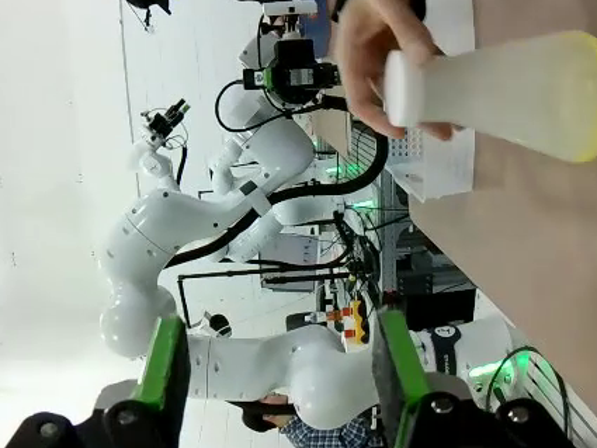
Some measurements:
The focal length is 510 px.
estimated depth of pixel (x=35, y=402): 3.64 meters
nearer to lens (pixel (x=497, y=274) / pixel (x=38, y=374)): pixel (x=497, y=274)
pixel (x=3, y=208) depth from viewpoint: 4.30 meters
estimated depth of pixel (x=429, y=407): 0.10 meters
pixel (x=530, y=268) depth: 0.53 meters
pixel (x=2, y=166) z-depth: 4.20 meters
